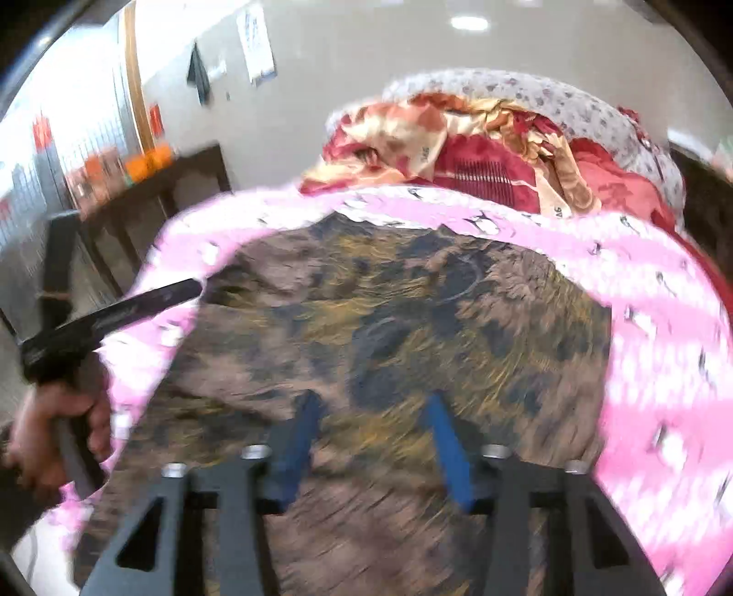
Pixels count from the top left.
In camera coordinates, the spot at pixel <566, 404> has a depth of 172mm.
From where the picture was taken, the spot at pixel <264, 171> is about 1409mm away.
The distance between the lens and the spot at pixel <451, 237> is 294mm.
